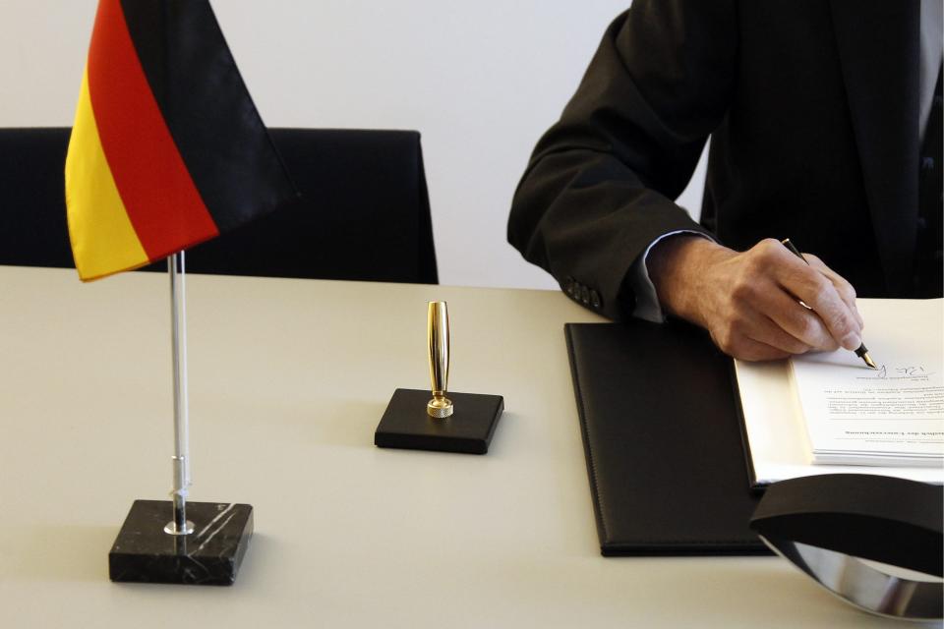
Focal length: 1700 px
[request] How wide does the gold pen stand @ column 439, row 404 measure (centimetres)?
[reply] Something like 7.4 centimetres.
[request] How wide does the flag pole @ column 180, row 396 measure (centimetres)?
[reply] Something like 0.7 centimetres.
